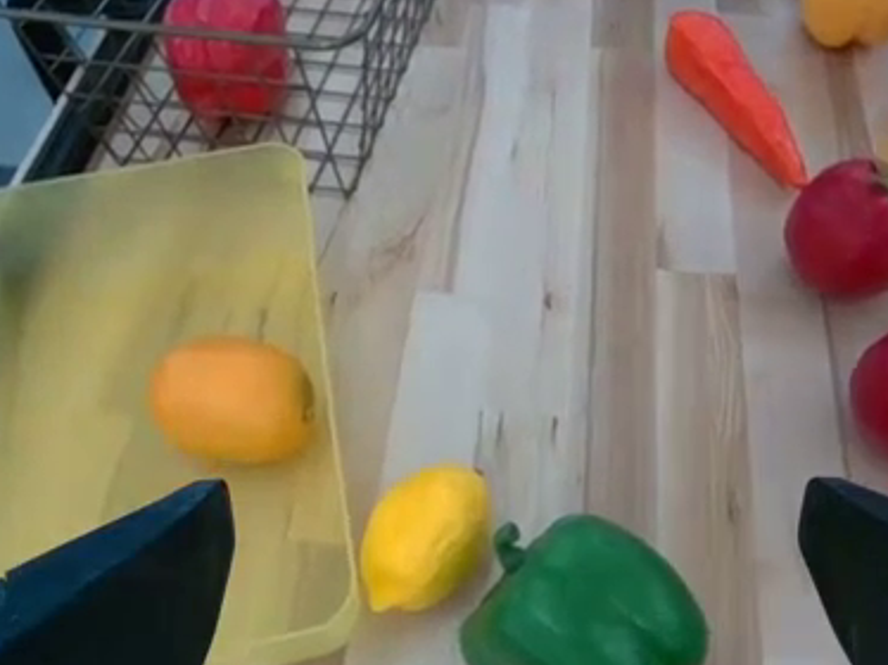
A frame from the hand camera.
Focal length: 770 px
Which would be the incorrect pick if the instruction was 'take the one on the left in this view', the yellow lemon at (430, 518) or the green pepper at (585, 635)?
The green pepper
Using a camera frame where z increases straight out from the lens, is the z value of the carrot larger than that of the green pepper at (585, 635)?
Yes
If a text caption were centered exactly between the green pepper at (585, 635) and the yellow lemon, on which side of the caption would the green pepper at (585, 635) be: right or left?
Right
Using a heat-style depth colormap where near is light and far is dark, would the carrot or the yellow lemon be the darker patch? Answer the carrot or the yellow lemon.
The carrot
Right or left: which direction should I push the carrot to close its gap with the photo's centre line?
Left
